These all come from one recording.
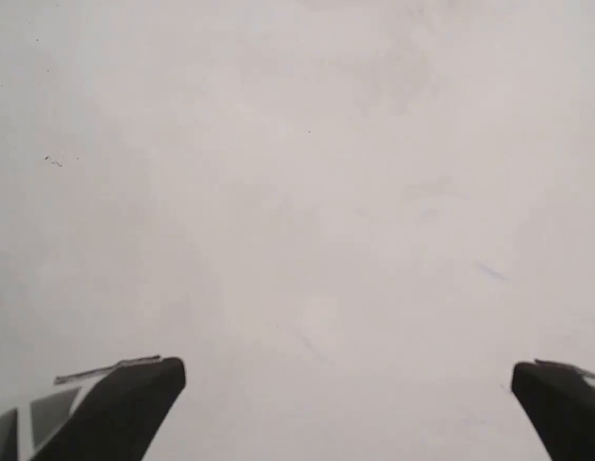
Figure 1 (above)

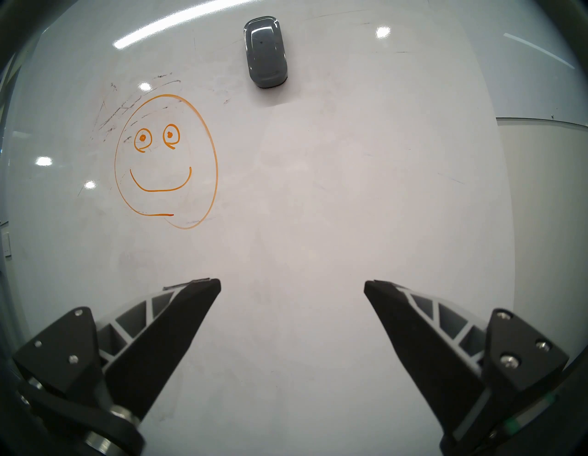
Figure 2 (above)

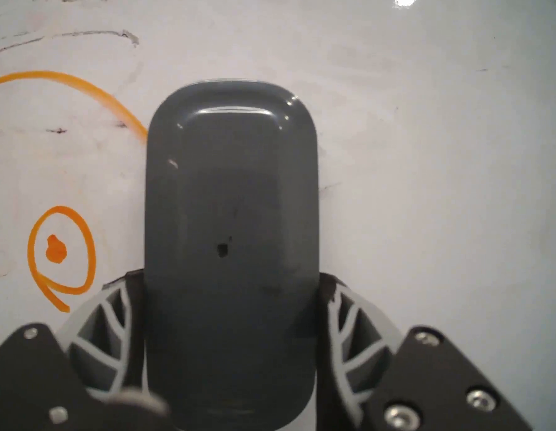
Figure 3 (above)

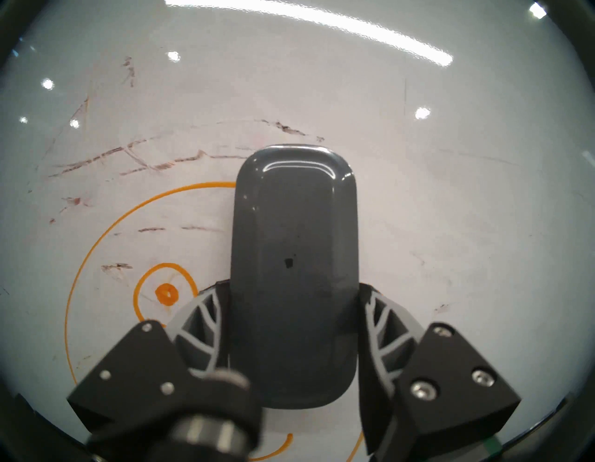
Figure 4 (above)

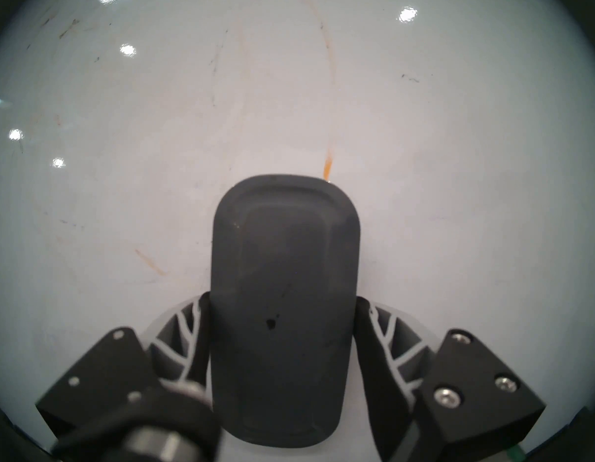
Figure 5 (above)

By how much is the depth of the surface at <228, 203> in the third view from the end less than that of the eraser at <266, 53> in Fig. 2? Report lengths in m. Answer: 0.212m
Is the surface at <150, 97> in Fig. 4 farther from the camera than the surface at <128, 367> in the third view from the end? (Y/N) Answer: Y
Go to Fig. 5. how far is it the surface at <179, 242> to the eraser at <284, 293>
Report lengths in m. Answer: 0.061m
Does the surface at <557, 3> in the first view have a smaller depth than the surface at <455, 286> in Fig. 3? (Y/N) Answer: N
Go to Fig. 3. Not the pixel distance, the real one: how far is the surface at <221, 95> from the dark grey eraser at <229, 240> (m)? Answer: 0.051m
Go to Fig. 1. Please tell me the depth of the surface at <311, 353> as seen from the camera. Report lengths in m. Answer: 0.221m
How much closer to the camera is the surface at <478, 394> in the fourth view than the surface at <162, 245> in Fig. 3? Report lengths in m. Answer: 0.054m
